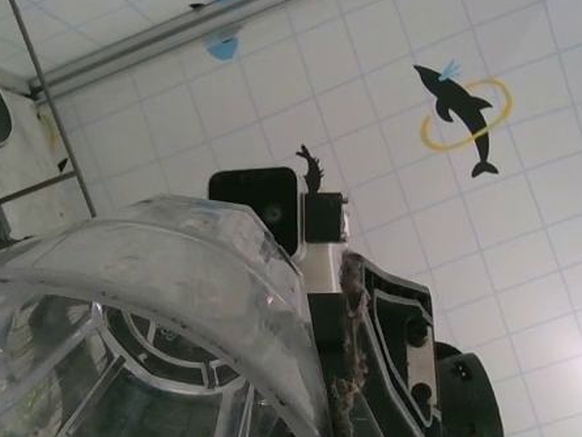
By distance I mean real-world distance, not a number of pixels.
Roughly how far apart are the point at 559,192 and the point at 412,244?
0.718 feet

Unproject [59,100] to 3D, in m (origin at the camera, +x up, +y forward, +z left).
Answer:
(0.177, 0.794, 0.348)

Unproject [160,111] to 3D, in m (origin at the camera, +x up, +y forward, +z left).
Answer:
(0.157, 0.779, 0.193)

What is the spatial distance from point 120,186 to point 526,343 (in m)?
0.646

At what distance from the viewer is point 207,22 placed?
0.740 m

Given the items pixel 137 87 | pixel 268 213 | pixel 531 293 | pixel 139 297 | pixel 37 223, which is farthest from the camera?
pixel 137 87

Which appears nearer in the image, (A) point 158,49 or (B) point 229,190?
(B) point 229,190

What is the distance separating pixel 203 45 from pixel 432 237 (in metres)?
0.436

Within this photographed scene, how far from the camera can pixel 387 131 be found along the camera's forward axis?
73.9cm

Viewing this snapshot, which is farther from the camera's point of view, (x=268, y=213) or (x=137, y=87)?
(x=137, y=87)

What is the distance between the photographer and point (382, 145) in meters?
0.741

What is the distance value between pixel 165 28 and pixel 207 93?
104 mm

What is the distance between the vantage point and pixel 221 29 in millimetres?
751

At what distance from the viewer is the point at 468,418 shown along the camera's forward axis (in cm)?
23.3

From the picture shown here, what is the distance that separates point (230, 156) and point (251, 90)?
0.327ft

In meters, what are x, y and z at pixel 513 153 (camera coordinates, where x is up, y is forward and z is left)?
(0.092, 0.718, -0.316)

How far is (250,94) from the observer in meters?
0.762

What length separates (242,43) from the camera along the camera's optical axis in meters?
0.760

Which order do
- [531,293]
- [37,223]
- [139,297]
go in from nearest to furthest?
[139,297] < [37,223] < [531,293]

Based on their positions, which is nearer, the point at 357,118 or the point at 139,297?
the point at 139,297

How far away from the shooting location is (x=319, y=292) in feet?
0.645

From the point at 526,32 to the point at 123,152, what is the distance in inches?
23.90

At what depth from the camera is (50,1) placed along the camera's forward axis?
23.88 inches
